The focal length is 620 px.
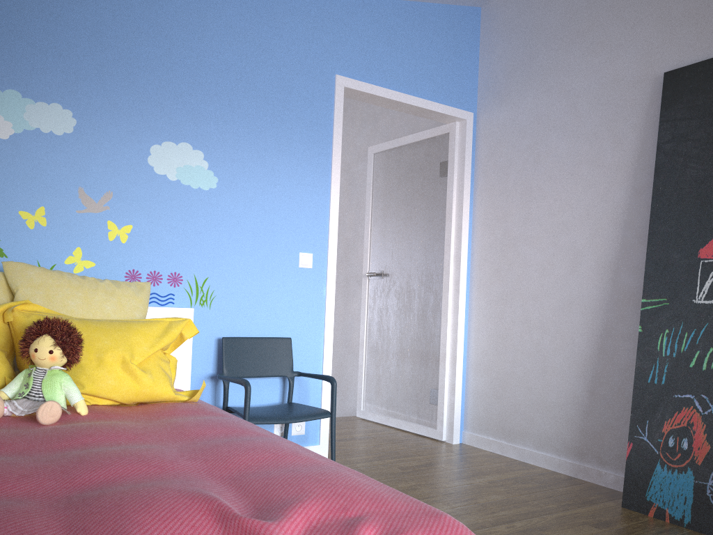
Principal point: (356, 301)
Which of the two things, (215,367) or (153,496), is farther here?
(215,367)

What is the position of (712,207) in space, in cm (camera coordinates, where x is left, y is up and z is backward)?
(-151, 40, -262)

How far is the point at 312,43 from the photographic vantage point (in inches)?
131

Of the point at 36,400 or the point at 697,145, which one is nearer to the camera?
the point at 36,400

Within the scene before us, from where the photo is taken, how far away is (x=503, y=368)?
12.2ft

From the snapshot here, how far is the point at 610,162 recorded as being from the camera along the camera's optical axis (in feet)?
10.4

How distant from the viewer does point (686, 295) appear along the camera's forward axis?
2662mm

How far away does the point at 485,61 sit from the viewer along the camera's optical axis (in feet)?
13.0

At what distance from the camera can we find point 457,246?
3967 millimetres

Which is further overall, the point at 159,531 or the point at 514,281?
the point at 514,281

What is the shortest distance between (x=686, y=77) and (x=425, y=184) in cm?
176

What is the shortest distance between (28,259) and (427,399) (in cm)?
253

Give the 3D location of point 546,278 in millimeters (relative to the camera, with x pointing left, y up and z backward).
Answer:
(-1068, 130, -3472)

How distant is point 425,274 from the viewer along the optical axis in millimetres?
4173

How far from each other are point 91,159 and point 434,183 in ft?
7.24

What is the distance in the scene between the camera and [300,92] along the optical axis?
3.30 metres

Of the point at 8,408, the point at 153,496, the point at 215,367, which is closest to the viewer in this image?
the point at 153,496

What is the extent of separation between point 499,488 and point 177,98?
2.43 metres

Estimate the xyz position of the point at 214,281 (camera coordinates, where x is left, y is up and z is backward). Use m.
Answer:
(0.70, 0.10, -3.06)

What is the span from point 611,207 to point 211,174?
6.64 ft

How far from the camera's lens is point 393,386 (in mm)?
4399

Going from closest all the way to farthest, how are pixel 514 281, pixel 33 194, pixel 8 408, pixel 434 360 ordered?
1. pixel 8 408
2. pixel 33 194
3. pixel 514 281
4. pixel 434 360

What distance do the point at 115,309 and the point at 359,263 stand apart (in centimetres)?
281
